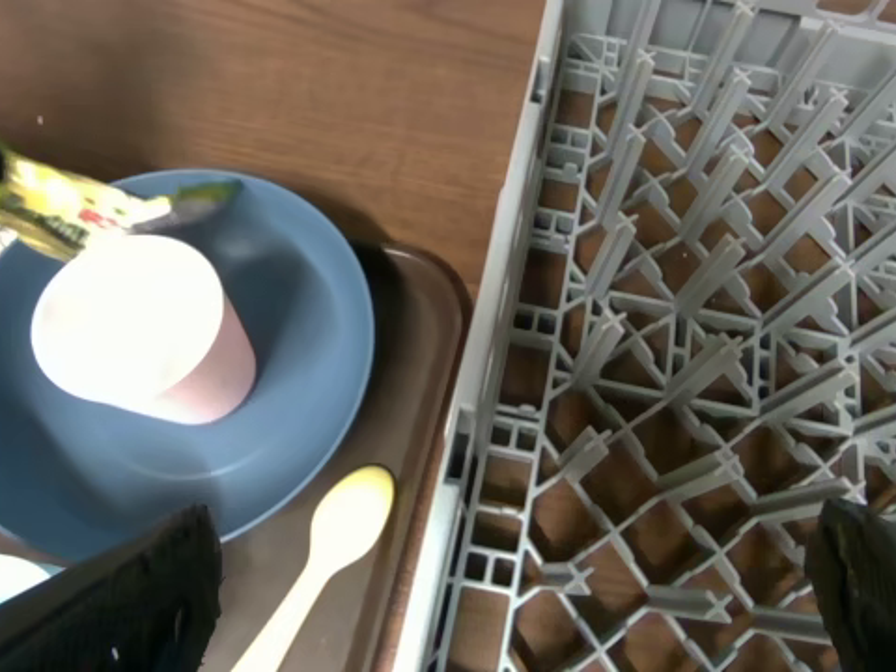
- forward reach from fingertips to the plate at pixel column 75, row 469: 17 centimeters.
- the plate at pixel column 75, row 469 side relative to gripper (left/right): Left.
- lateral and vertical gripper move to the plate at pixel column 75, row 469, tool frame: Left: 22 centimeters / down: 12 centimeters.
